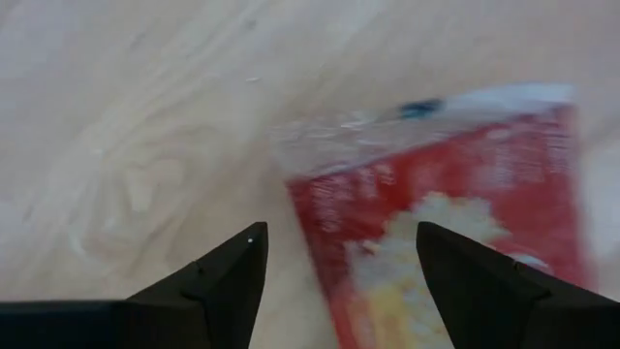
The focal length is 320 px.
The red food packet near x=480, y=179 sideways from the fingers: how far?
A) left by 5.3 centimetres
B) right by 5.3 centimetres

B) right by 5.3 centimetres

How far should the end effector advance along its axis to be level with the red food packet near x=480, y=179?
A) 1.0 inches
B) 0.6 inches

B) 0.6 inches

